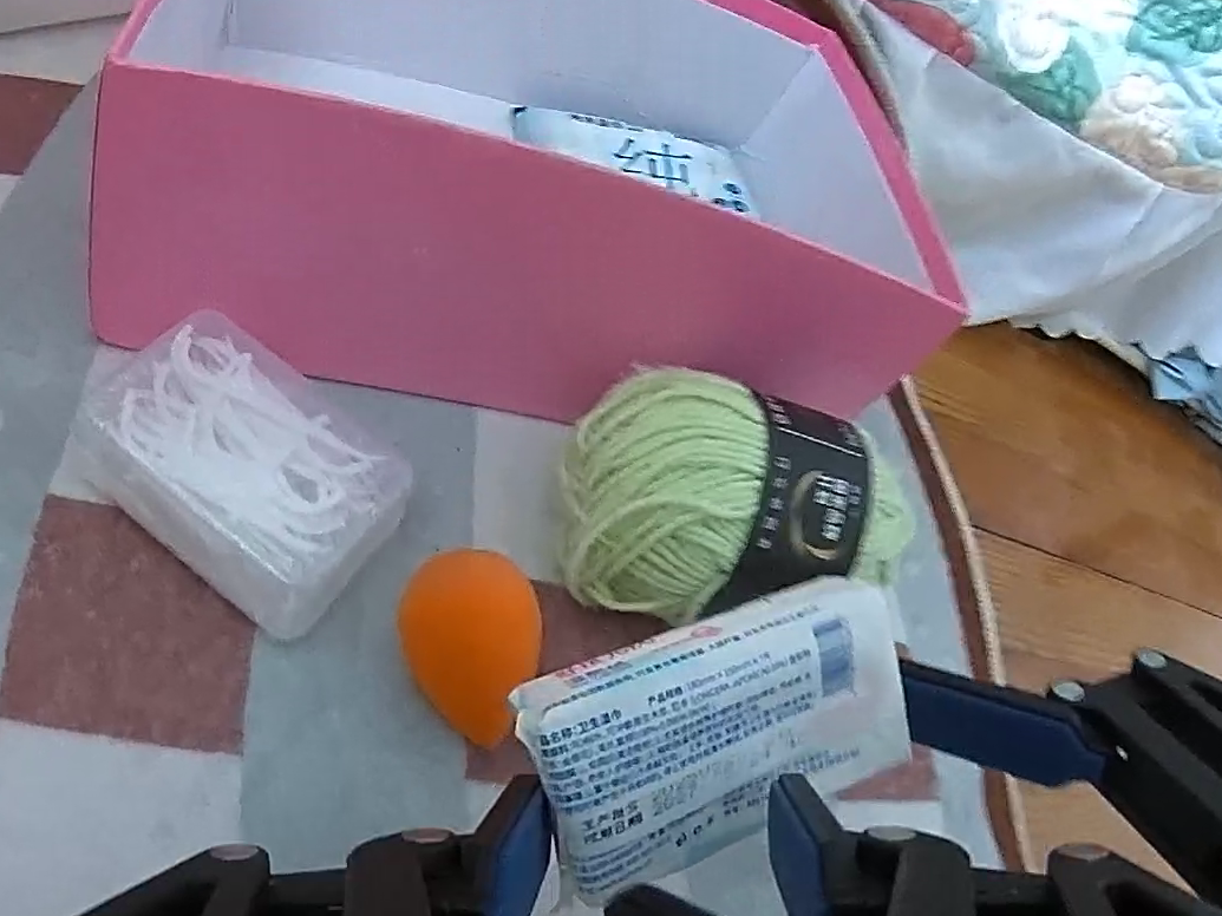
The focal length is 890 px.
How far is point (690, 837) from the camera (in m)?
0.158
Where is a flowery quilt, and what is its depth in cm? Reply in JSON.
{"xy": [1221, 24], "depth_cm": 32.6}
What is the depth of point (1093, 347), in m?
0.673
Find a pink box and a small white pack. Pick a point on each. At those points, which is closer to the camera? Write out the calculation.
Pink box: pixel (308, 163), depth ~ 19.9 cm
Small white pack: pixel (657, 744), depth ~ 15.4 cm
Compare the depths: 15.4 < 19.9
Closer to the camera: small white pack
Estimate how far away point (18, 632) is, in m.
0.194
